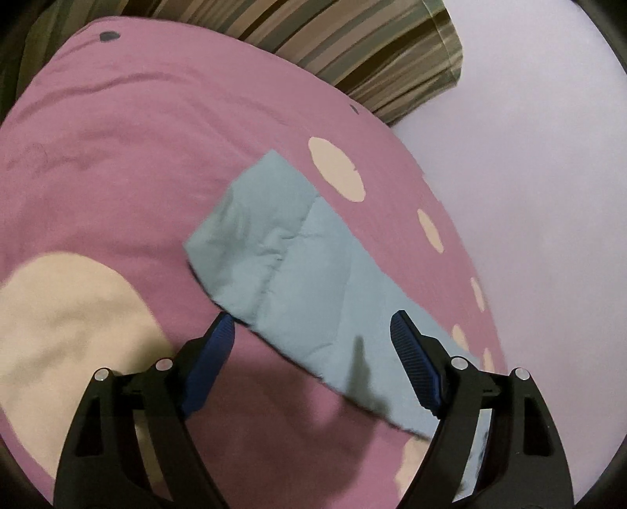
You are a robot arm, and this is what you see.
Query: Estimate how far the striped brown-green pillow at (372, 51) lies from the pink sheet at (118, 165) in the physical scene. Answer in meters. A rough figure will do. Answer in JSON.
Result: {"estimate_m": 0.66}
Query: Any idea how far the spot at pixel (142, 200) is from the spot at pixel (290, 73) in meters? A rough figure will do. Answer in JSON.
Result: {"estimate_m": 0.43}
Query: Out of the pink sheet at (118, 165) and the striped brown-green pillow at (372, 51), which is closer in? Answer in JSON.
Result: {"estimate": "pink sheet"}
